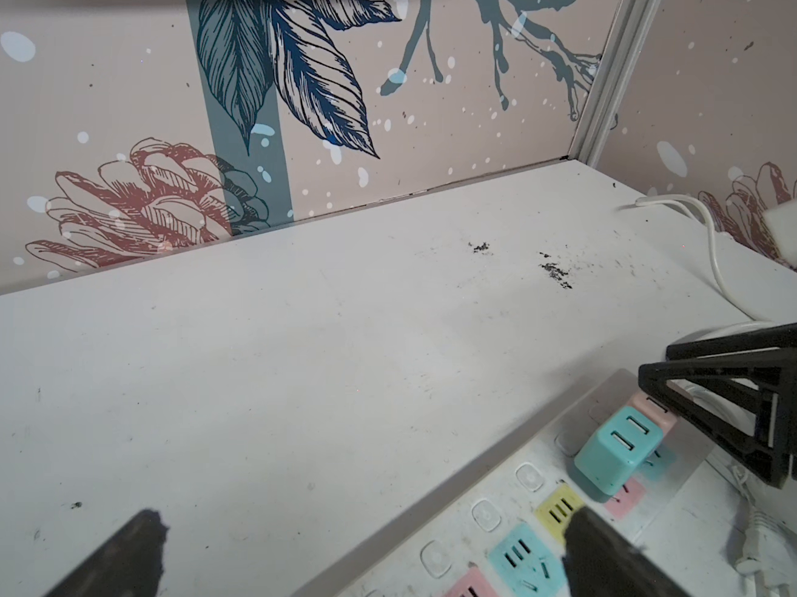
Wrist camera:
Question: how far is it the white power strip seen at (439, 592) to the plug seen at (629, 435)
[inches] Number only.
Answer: 5.5

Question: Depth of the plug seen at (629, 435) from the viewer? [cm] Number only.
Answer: 24.5

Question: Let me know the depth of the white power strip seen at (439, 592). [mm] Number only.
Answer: 223

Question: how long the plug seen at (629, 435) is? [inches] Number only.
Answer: 2.0

